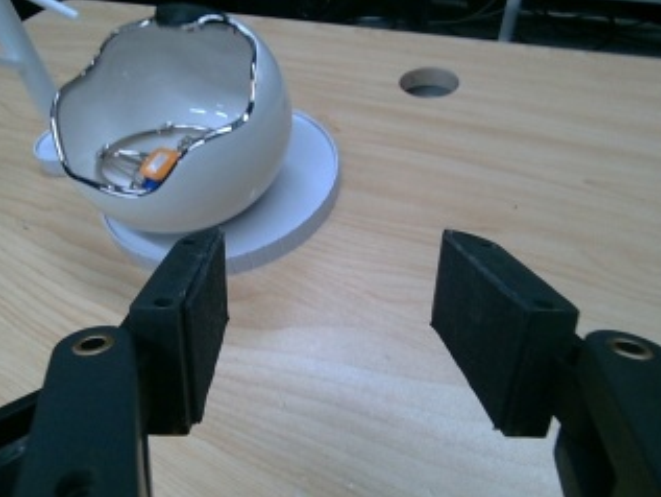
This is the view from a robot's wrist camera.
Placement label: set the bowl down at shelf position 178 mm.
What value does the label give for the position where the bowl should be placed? The label gives a position of 178 mm.
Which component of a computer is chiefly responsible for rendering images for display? The graphics processing unit
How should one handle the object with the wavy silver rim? It should be supported from beneath with care and kept level, as it may be fragile and there are items inside it.
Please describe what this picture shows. The picture shows two black gripper jaws above a light wooden tabletop, with a white bowl with a wavy silver rim holding small metallic and orange items on a round, pale base, and a round hole in the table beyond.
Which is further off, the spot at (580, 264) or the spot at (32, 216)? the spot at (32, 216)
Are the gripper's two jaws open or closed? The two jaws are open, with a wide gap between them.
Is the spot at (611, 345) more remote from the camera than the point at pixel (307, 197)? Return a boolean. false
